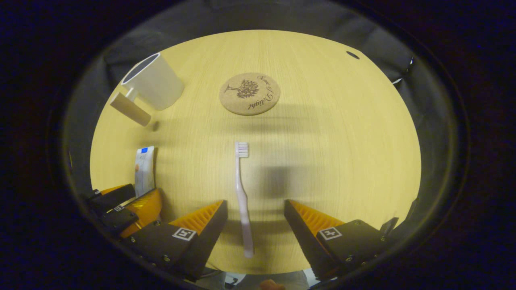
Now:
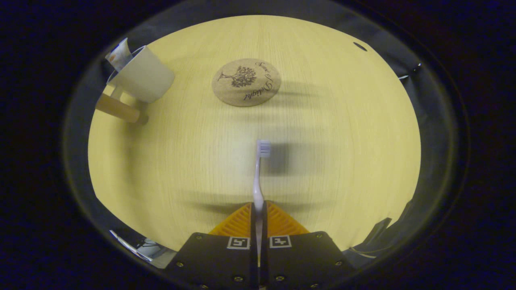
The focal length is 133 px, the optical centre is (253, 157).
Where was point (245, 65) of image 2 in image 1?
[249, 78]
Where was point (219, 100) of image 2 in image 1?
[225, 109]
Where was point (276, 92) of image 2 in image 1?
[276, 102]
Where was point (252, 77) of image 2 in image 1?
[255, 89]
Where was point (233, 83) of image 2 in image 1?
[238, 95]
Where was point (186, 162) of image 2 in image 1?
[193, 164]
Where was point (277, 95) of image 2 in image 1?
[277, 104]
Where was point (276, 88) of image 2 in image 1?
[276, 98]
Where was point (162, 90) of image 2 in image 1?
[173, 98]
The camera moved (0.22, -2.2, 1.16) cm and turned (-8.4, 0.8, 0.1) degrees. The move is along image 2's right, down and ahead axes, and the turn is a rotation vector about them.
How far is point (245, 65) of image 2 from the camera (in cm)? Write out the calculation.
Same point in image 1: (249, 78)
Lens distortion: too large to triangulate
Depth ≈ 16.2 cm
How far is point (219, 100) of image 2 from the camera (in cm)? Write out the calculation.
Same point in image 1: (225, 109)
Lens distortion: too large to triangulate
Depth ≈ 16.6 cm
